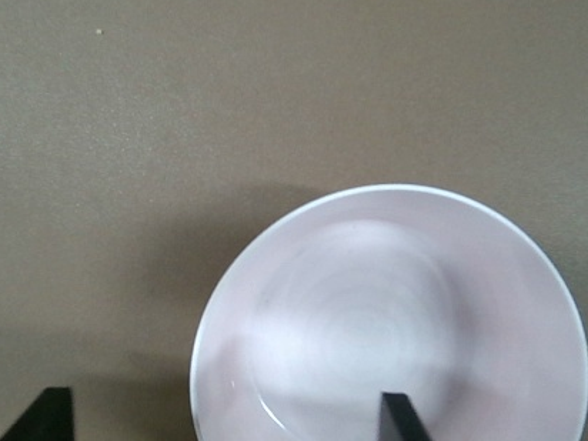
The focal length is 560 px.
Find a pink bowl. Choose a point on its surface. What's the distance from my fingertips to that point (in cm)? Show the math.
Where the fingertips would meet: pixel (226, 427), depth ≈ 16.4 cm
Pink bowl: pixel (401, 340), depth ≈ 20.4 cm
Forward = object depth - fingertip depth = 20.4 - 16.4 = 4.0 cm
Right of the fingertips ≈ 6.2 cm
Down from the fingertips ≈ -1.7 cm
Distance = sqrt(forward^2 + right^2 + down^2) = sqrt(4.0^2 + 6.2^2 + (-1.7)^2) = 7.6 cm
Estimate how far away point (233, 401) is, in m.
0.190
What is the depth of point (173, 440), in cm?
20.8
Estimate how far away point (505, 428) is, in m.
0.187
